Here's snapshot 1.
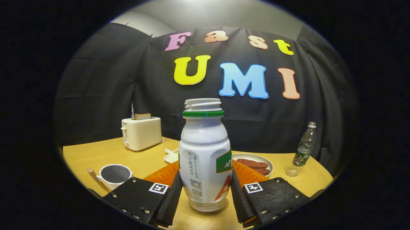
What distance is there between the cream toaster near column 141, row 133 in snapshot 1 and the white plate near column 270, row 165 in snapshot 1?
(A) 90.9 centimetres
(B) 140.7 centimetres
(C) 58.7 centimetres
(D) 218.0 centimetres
C
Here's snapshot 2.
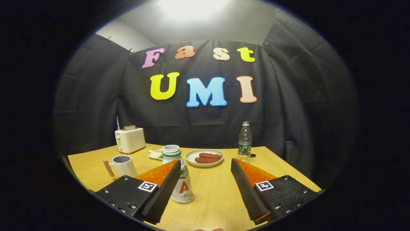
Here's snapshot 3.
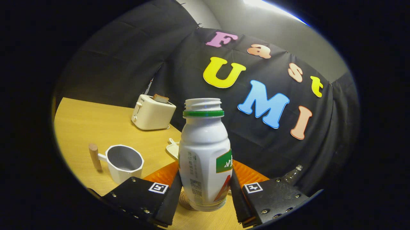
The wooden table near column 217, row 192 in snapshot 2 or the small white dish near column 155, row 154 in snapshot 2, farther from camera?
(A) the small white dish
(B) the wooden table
A
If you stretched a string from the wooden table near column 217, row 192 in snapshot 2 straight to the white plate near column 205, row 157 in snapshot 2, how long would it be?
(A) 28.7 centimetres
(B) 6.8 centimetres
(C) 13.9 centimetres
A
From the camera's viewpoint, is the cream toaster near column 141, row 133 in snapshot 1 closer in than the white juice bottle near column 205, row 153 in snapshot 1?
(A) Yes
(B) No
B
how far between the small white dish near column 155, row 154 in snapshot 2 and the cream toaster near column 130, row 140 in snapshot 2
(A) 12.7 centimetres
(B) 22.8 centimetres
B
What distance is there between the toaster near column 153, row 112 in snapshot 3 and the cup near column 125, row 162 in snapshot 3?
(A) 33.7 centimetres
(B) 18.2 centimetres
A
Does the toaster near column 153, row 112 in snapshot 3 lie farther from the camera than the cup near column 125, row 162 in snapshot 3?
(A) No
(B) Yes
B
